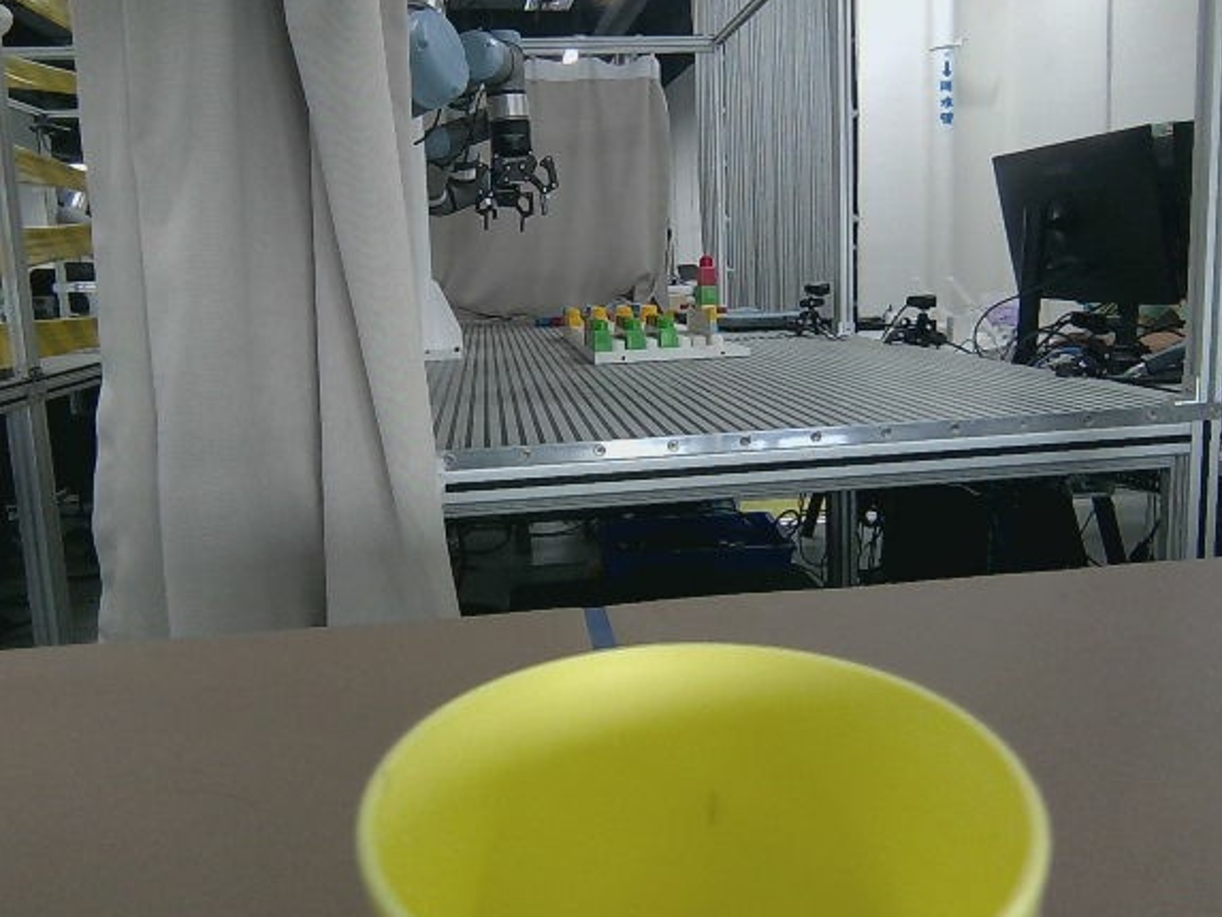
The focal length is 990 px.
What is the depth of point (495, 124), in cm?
171.6
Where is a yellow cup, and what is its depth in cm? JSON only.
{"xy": [685, 779], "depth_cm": 15.0}
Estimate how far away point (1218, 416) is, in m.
1.118
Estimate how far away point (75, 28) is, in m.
0.898
